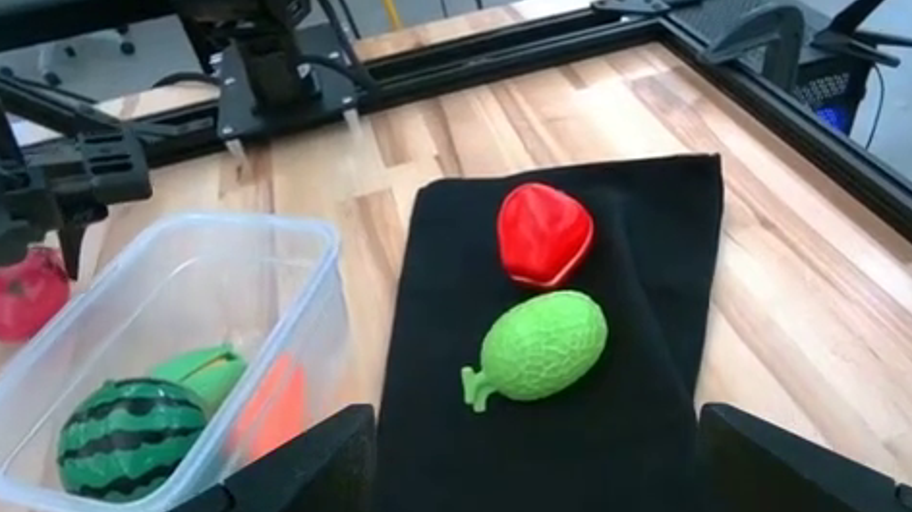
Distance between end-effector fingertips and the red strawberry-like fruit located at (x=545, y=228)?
About 26.8 centimetres straight-line.
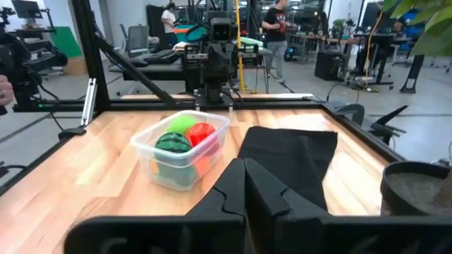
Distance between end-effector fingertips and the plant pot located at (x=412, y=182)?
About 28.9 centimetres straight-line.
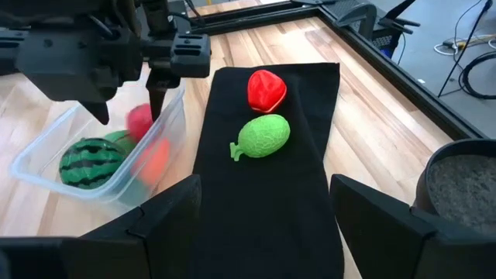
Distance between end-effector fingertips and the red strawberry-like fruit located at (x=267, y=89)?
About 26.8 centimetres straight-line.
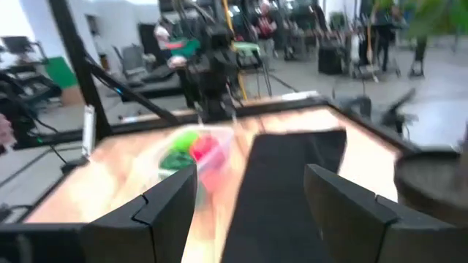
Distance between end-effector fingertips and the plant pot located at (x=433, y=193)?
About 24.5 centimetres straight-line.
